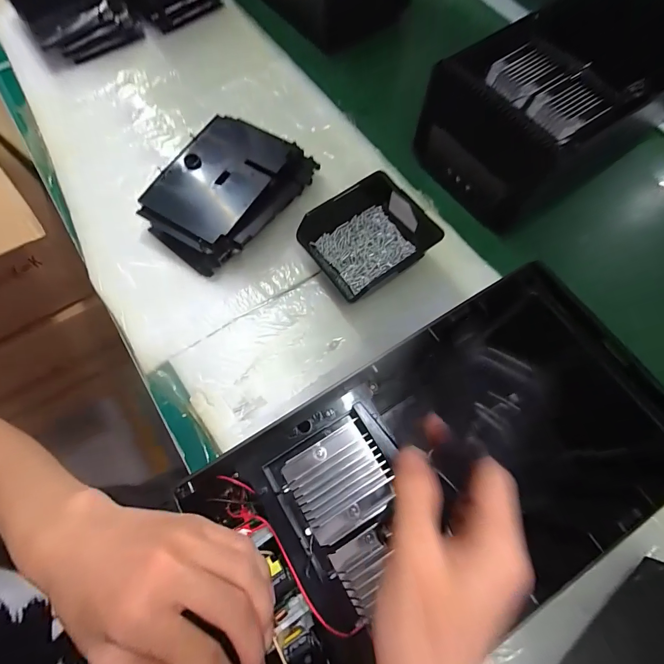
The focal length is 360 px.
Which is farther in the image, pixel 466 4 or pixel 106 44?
pixel 466 4

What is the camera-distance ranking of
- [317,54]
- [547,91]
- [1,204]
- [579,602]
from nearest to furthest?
[579,602]
[547,91]
[1,204]
[317,54]

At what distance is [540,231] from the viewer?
0.723 m

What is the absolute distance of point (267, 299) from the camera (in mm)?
452

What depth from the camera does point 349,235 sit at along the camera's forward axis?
46.1cm

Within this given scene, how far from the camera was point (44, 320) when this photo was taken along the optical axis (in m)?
0.776

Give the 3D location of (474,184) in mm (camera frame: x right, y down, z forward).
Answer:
(190, -197, 484)

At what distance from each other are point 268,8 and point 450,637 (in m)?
0.955

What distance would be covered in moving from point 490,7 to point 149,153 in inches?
32.85

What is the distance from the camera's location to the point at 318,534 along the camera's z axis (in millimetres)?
279

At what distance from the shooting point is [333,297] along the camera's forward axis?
45.0 cm

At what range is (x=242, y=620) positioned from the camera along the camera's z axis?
0.630ft

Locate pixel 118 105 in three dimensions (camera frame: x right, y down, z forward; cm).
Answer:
(-33.5, -35.6, 56.8)

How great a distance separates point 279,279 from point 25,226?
1.603ft

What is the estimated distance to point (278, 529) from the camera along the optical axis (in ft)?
0.928

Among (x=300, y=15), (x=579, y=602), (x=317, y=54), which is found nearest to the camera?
(x=579, y=602)

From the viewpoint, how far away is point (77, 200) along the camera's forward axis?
511 mm

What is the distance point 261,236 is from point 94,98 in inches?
14.99

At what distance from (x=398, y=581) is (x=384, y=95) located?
109.9 cm

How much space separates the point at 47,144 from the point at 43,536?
1.966ft

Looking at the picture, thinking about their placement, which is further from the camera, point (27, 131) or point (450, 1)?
point (450, 1)

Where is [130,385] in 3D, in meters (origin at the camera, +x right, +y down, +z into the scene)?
(-0.572, 0.152, 1.027)

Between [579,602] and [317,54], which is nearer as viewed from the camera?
[579,602]
